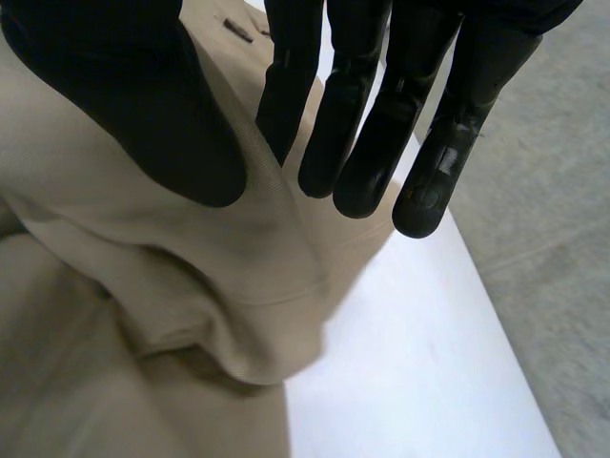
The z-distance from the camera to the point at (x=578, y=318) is 0.487 m.
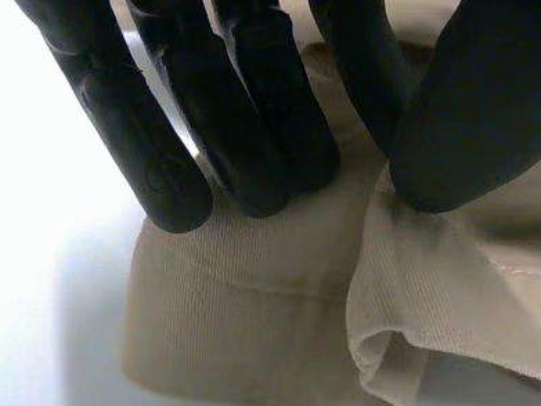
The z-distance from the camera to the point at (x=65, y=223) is 0.390 m.
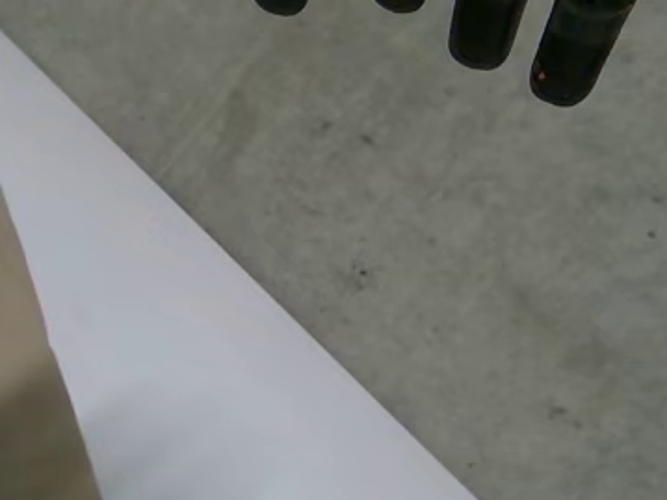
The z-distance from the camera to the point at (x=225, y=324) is 0.580 m.
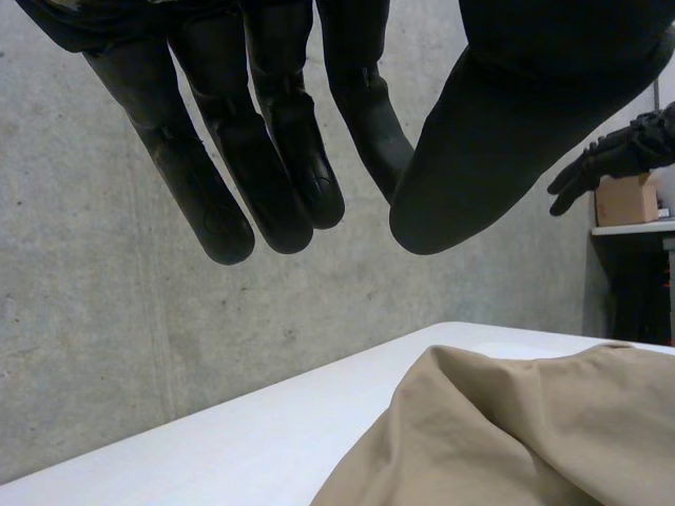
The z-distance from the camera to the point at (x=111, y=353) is 0.542 m.
